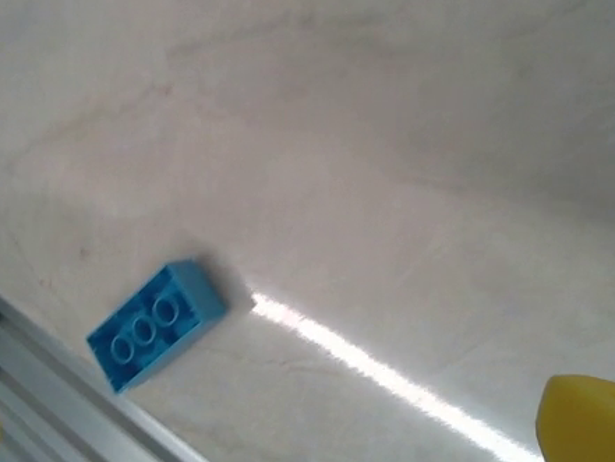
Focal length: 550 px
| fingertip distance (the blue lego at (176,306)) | 15 centimetres |
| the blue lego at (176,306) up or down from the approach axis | down |
